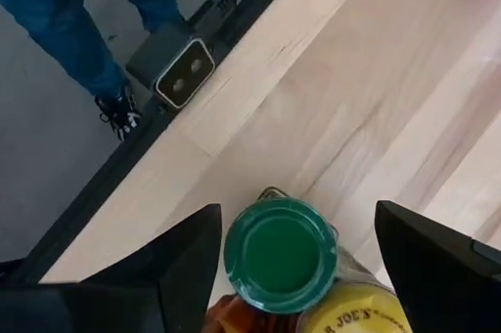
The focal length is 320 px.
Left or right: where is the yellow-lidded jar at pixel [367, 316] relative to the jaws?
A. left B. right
B. right
